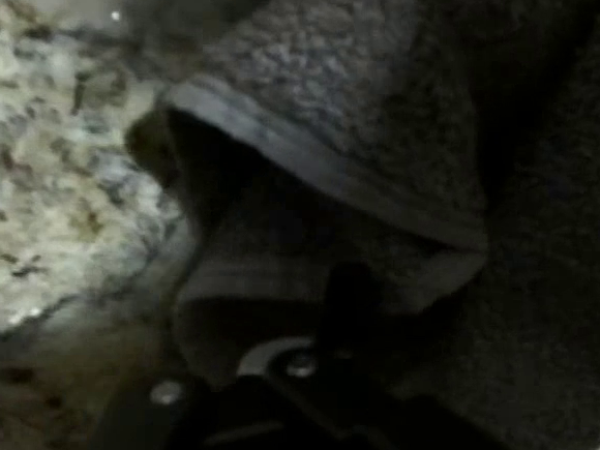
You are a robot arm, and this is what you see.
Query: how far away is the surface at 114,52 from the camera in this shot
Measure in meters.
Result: Around 0.165 m.
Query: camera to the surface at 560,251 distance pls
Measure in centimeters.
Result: Close to 16.0 cm.
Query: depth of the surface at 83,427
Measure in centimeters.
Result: Approximately 20.1 cm.
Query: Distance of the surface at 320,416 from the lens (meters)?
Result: 0.104 m, roughly.
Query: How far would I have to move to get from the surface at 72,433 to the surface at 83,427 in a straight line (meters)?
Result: Looks like 0.003 m.
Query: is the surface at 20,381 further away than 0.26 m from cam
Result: no
